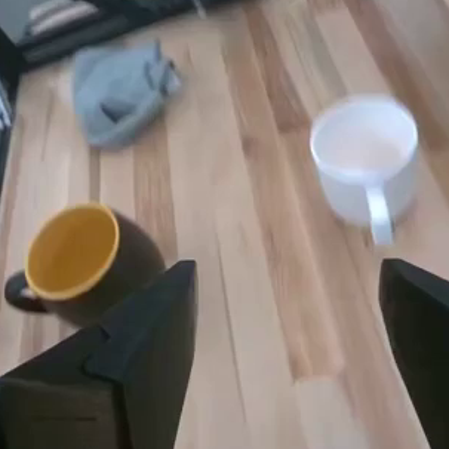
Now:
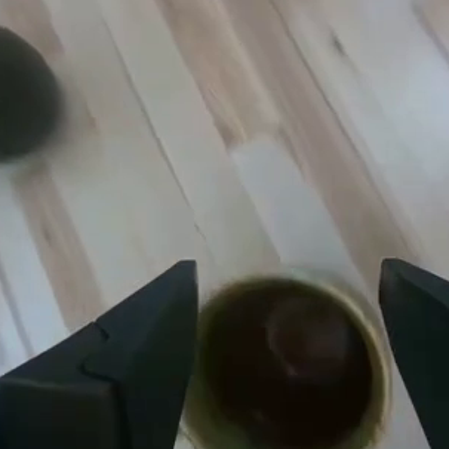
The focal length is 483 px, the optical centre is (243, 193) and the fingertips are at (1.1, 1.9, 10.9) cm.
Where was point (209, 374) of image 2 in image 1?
out of view
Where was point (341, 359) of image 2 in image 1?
out of view
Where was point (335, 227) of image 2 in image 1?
out of view
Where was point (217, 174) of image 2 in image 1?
[278, 398]
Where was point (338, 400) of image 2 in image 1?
out of view
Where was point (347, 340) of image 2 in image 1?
out of view
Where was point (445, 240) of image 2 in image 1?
out of view
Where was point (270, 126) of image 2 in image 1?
[334, 368]
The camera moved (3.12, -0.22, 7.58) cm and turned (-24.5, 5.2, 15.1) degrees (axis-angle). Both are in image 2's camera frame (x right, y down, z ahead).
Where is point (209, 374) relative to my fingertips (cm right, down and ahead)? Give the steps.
Same point in image 1: out of view, so can't triangulate
Depth ~ 26.0 cm
Right of the camera = (x - centre x) * depth / focal length = (209 - 243) * 26.0 / 483 = -1.8 cm
Down from the camera = (y - centre y) * depth / focal length = (374 - 193) * 26.0 / 483 = 9.7 cm
Offset = (right, down, depth) - fingertips = (-1.8, 9.7, 26.0) - (1.1, 1.9, 10.9) = (-2.9, 7.8, 15.1) cm
If I closed now, would that point be between the fingertips? no
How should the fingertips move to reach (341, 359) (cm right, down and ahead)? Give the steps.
Same point in image 1: out of view, so can't triangulate
Depth ~ 31.5 cm
Right of the camera = (x - centre x) * depth / focal length = (341 - 243) * 31.5 / 483 = 6.4 cm
Down from the camera = (y - centre y) * depth / focal length = (359 - 193) * 31.5 / 483 = 10.8 cm
Offset = (right, down, depth) - fingertips = (6.4, 10.8, 31.5) - (1.1, 1.9, 10.9) = (5.3, 8.9, 20.6) cm
If I closed now, would that point be between the fingertips? no
